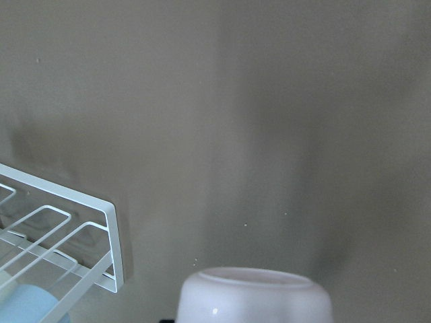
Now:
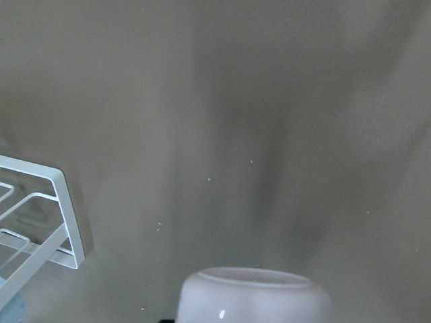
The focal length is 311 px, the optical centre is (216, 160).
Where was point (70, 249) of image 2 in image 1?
[112, 274]
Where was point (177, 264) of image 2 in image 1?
hidden
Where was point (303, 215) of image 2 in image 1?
[331, 266]
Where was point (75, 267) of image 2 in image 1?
[115, 291]
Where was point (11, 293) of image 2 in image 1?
[62, 311]
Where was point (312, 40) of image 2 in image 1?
[344, 116]
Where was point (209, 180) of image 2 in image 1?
[244, 225]
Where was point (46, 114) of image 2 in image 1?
[106, 156]
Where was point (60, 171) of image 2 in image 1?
[112, 204]
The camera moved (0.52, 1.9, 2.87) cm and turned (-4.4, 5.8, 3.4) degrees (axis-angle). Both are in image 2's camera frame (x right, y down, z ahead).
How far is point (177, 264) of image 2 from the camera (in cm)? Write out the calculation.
Same point in image 1: hidden, so can't triangulate
Depth by eye ≈ 31.6 cm
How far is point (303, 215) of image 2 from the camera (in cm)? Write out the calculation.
Same point in image 1: (331, 266)
Lens distortion: small
Without the rotation = (331, 266) rotated by (4.4, -5.8, -3.4) degrees = (299, 231)
Disparity in y = 231 - 215 = 16 px
Pixels from centre = 231 - 160 = 71 px
Depth = (focal length · move down - pixels from centre · move ahead) / disparity = (311 · 1.9 - 71 · 2.87) / 16 = (590.9 - 203.77) / 16 = 387.13 / 16 = 24.2 cm
